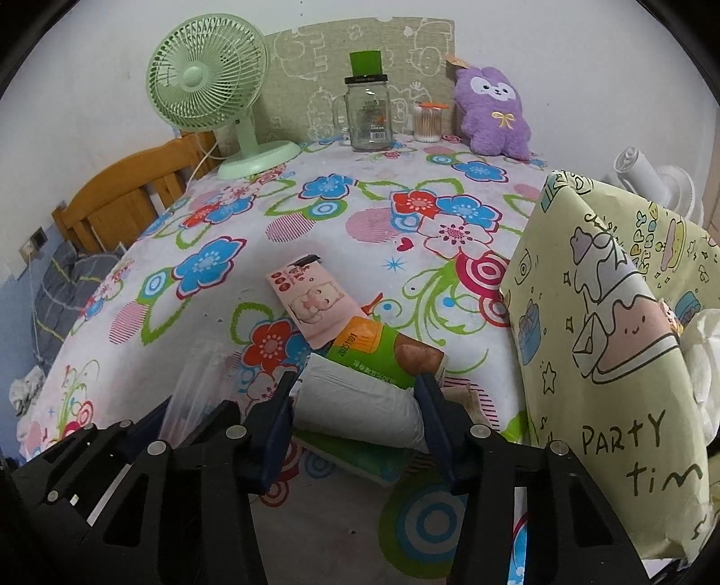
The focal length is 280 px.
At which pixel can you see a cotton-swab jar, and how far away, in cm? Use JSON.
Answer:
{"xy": [428, 122], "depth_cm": 41.9}

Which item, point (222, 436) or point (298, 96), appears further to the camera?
point (298, 96)

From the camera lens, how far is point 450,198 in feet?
0.923

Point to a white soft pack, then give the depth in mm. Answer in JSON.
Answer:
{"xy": [360, 410], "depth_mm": 99}

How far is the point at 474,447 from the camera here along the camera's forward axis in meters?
0.070

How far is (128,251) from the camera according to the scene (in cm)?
31.4

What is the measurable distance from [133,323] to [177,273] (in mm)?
71

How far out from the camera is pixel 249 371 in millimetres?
161

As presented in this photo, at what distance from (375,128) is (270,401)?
0.445 m

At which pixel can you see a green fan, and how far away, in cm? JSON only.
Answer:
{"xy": [212, 90], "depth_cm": 27.1}

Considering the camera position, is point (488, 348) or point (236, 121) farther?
point (236, 121)

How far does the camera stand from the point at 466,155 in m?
0.390

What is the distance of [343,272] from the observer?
0.695 feet

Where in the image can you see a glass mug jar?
[369, 117]

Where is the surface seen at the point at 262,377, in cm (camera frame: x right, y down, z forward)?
(-5.8, 4.1, 15.8)

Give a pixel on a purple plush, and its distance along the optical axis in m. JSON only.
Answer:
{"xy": [491, 113], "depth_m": 0.348}

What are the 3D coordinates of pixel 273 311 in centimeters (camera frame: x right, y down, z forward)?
(-6.1, 0.2, 19.3)

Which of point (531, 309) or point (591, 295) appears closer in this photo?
point (591, 295)

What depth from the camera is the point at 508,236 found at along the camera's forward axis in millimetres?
224

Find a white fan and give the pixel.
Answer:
(653,176)

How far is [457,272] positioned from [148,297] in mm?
294

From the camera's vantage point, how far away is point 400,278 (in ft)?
0.658

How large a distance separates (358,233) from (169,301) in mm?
190
